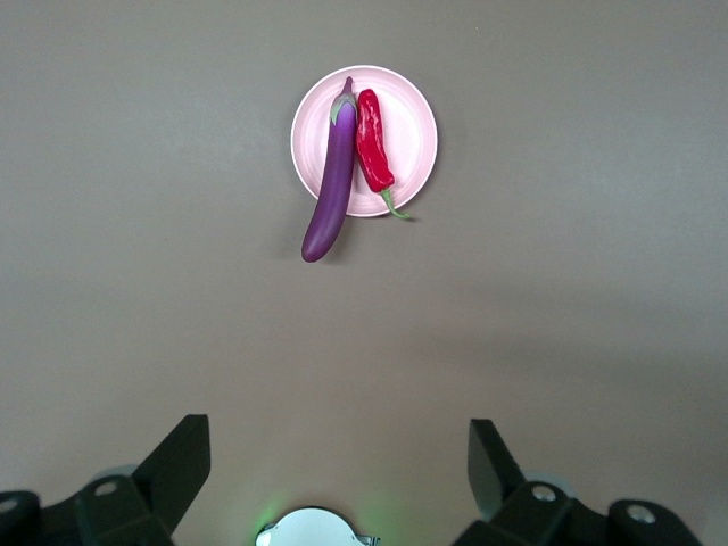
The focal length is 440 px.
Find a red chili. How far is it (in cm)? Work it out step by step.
Position in the image: (370, 135)
Opposite edges: (359, 96), (391, 213)
Span in pixels = √((391 - 359)² + (213 - 96)²) = 121 px
Real span ≈ 16.0 cm
Distance = focal length · real span / span in pixels = 440 · 16.0 / 121 = 58.2 cm
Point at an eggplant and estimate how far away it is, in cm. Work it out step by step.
Position in the image: (330, 213)
Opposite edges: (318, 259), (352, 93)
Span in pixels = √((352 - 318)² + (259 - 93)²) = 169 px
Real span ≈ 22.3 cm
Distance = focal length · real span / span in pixels = 440 · 22.3 / 169 = 58.1 cm
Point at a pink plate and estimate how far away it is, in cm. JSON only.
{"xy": [407, 120], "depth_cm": 60.3}
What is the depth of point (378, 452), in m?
0.70
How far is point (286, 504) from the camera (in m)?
0.72
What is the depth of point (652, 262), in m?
0.63
